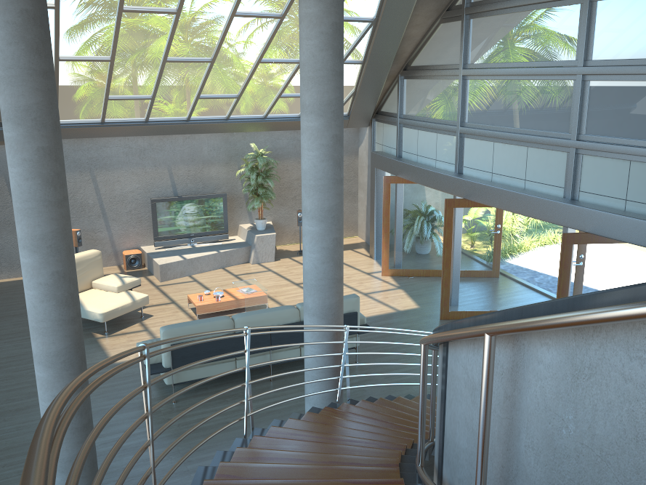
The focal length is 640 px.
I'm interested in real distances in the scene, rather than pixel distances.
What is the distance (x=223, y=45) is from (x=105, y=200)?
4.79 m

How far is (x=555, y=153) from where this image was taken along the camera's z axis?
832 cm

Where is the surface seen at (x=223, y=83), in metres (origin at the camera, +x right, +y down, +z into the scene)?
(-1.71, -2.74, 11.16)

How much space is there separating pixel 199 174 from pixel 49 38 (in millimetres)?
9251

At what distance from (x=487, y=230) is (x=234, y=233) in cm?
638

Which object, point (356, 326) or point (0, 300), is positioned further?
point (0, 300)

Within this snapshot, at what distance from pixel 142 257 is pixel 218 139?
116 inches

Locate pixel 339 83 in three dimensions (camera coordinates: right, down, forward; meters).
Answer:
(0.14, -1.36, 5.53)

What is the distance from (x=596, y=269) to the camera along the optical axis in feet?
25.5

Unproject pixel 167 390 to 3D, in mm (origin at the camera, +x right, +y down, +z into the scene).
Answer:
(-1943, 1845, 8099)

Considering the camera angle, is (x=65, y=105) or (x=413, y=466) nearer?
(x=413, y=466)

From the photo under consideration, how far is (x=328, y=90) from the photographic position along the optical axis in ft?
18.0

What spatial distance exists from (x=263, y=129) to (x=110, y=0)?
5138mm

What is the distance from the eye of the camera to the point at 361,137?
15.1 meters

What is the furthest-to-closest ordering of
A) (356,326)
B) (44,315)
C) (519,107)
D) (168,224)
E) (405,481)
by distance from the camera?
(168,224), (519,107), (356,326), (44,315), (405,481)

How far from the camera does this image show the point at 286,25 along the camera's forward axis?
979 cm

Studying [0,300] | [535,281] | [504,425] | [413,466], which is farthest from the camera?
[0,300]

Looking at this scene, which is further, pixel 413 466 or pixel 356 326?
pixel 356 326

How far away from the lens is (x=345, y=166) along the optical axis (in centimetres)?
1527

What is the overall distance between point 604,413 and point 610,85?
22.0ft

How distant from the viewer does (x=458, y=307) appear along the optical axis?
10298 millimetres

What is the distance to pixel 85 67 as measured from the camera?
32.1 feet

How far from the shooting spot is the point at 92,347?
9.40 m
